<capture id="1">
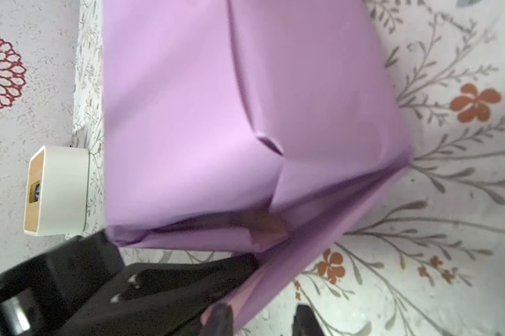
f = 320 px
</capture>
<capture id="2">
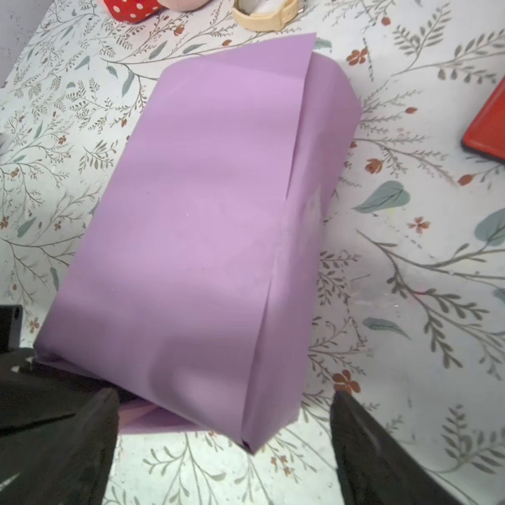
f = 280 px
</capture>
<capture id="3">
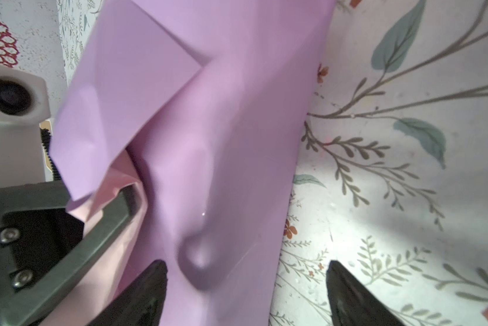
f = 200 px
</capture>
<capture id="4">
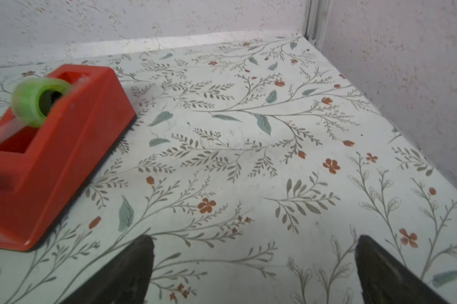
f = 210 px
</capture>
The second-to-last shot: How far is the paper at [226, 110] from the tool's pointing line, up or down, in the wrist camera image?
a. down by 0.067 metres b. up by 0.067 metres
b

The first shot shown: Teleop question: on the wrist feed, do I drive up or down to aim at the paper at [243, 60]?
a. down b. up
b

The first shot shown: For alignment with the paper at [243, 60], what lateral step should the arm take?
Left by 0.004 metres

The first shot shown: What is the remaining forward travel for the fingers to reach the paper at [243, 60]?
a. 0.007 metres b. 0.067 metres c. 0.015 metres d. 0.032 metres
d

